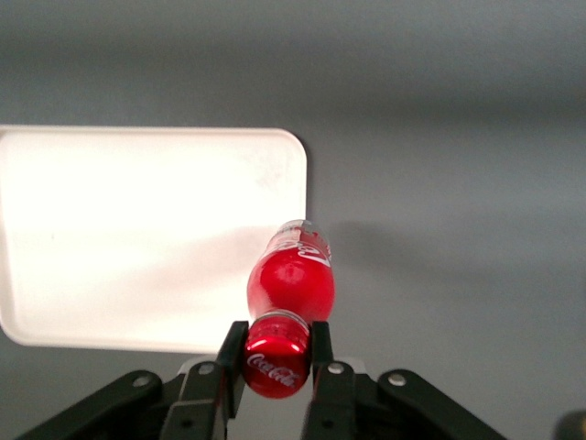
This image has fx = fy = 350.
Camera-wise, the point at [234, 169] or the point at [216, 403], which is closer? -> point at [216, 403]
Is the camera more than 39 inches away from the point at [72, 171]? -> No.
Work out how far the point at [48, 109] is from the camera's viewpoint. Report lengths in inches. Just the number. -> 15.6
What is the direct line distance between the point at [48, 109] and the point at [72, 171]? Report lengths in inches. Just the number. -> 2.9
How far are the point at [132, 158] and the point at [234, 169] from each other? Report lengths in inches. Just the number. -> 4.7
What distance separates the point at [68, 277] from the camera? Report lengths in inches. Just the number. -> 16.8
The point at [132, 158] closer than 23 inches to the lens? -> Yes.
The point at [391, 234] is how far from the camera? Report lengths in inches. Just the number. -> 16.1
